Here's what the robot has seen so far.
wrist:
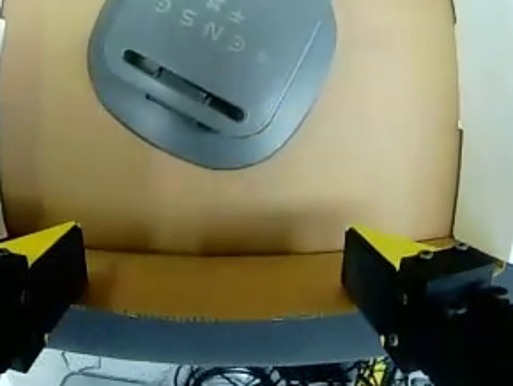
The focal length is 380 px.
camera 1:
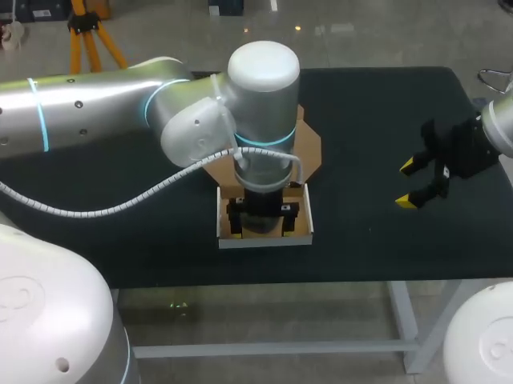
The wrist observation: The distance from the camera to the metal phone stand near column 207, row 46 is 10.2 cm.
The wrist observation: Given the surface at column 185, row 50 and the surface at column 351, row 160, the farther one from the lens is the surface at column 351, row 160.
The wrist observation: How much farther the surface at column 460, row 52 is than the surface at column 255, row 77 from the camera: 2.2 cm.
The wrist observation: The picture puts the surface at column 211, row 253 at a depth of 13.7 cm.
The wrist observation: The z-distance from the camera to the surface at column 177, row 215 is 13.3 cm.
